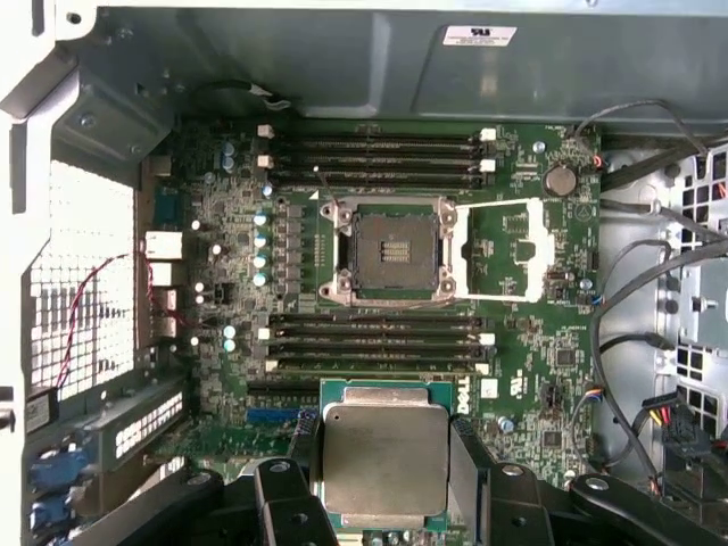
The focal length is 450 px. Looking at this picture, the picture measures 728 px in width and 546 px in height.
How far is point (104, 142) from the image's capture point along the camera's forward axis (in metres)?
0.226

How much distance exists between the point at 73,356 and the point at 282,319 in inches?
5.04

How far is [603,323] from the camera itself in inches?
13.07

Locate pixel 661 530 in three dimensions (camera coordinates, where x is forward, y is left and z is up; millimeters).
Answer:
(87, -59, -49)

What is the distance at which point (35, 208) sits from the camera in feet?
0.585

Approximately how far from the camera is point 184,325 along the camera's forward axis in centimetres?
31.2

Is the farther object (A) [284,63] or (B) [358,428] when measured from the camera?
(A) [284,63]

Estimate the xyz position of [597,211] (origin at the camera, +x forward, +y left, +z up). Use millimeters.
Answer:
(315, -166, 50)

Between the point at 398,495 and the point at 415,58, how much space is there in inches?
7.88

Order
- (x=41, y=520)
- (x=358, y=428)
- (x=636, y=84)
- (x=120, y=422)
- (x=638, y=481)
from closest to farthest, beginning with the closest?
(x=358, y=428), (x=41, y=520), (x=120, y=422), (x=636, y=84), (x=638, y=481)

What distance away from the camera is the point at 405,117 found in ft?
1.014

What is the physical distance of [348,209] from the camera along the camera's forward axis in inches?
12.18

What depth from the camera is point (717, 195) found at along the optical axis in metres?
0.289

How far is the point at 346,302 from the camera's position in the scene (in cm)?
31.4

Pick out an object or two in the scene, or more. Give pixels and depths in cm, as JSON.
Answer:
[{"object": "motherboard", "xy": [535, 388], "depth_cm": 31.8}, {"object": "cpu socket", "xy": [393, 251], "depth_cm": 31.3}]

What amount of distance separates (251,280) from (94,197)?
111 millimetres

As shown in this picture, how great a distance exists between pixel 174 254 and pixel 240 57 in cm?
12.6

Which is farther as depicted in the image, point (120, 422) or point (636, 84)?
point (636, 84)
